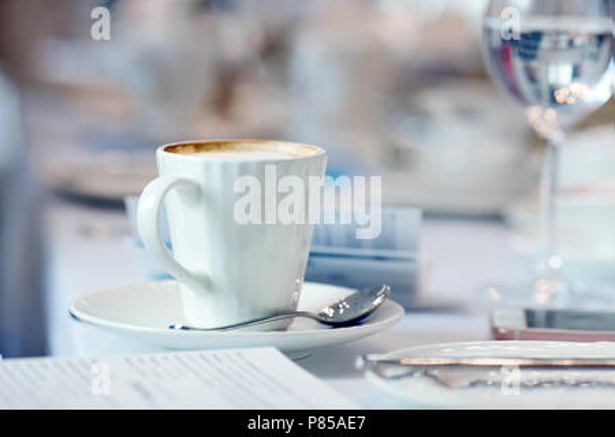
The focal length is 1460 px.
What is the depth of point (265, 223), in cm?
67.9
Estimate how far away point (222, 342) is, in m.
0.662
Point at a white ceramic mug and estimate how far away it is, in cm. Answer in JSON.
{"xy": [216, 234], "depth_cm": 68.0}
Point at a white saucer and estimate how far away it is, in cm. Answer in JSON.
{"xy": [167, 309], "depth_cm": 73.5}
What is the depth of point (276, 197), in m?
0.672
